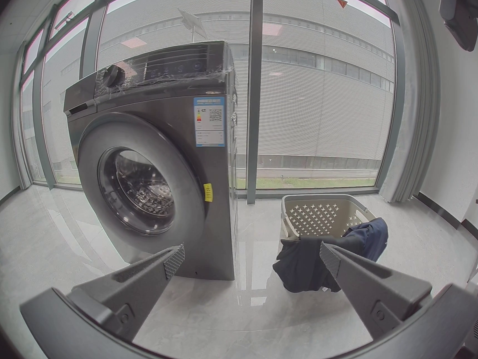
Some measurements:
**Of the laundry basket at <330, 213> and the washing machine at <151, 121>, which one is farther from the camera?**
the laundry basket

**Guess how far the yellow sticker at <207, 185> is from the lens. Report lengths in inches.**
14.2 inches

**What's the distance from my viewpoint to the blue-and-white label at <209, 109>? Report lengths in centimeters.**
28.8 centimeters

